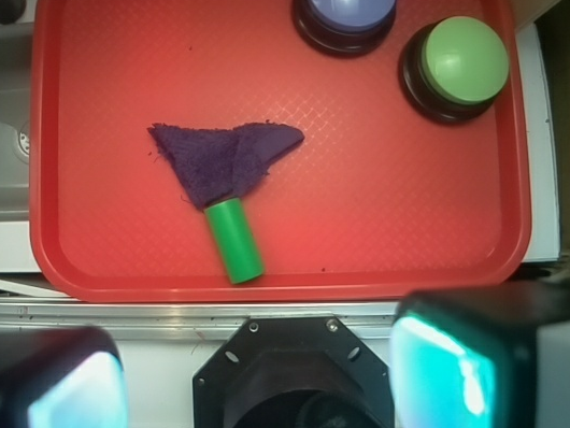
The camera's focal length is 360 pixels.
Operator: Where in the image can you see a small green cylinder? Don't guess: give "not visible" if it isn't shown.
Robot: (233, 242)
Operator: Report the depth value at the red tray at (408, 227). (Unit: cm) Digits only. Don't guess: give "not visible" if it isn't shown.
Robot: 29.7
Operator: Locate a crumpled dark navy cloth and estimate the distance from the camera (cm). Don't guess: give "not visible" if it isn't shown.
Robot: (225, 157), 27.0 cm
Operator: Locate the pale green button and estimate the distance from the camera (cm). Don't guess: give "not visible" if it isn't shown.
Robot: (459, 60), 27.7 cm
